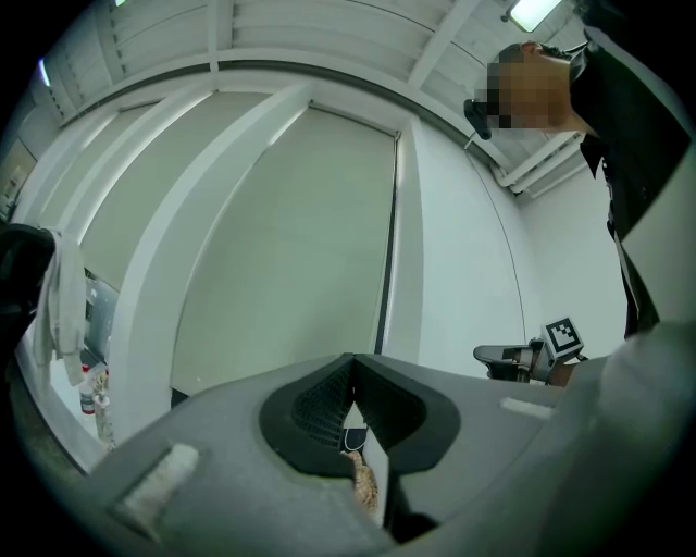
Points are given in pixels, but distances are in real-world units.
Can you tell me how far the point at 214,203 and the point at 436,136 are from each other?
145.0 centimetres

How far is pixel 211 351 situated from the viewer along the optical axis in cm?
41.6

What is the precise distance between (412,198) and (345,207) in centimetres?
31.3

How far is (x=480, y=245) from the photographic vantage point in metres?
0.647

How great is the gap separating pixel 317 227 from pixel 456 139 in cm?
153.7

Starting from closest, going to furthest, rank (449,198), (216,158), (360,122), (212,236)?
(216,158) < (212,236) < (449,198) < (360,122)

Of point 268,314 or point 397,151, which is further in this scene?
point 397,151

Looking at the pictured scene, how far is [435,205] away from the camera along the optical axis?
2.000 feet

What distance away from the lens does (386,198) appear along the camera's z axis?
816 millimetres

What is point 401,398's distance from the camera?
64 millimetres

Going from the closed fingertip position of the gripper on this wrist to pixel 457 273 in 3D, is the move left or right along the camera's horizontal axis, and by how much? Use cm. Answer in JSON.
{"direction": "right", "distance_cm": 38.4}

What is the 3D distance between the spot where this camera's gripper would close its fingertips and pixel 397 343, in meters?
0.493

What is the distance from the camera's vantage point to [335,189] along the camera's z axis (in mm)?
728

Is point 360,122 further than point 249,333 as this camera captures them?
Yes

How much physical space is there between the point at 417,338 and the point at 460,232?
1.627 ft

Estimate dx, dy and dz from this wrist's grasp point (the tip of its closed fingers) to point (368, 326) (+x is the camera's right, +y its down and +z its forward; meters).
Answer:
(0.062, 0.146, 0.498)

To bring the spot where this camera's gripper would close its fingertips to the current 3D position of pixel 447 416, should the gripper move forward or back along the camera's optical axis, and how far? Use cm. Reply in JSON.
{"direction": "back", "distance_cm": 6.7}

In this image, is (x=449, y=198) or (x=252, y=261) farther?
(x=449, y=198)

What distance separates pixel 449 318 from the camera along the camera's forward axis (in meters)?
0.475

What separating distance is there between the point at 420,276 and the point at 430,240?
136 millimetres

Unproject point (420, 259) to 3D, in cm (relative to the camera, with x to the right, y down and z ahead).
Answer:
(24.4, -5.3, 54.2)

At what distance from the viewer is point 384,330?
62.8cm

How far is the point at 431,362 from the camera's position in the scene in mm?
412

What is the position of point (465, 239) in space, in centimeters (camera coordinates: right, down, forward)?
(50.1, -15.1, 61.6)

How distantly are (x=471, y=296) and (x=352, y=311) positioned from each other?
1.494ft

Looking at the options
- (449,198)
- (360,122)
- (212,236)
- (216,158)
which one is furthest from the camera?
(360,122)

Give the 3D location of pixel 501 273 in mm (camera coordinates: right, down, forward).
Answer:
(773, -6, 660)
